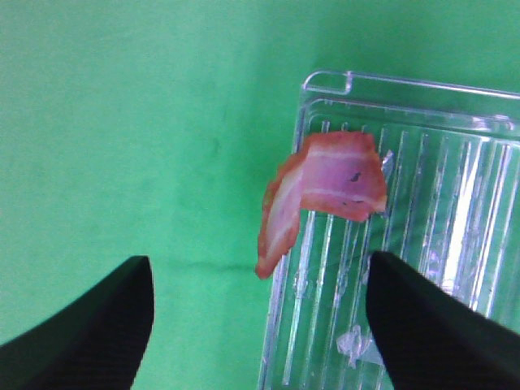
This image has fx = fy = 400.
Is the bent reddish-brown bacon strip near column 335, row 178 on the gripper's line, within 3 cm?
no
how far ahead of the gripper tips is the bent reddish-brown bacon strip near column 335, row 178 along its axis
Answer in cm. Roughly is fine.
Estimated 11 cm.
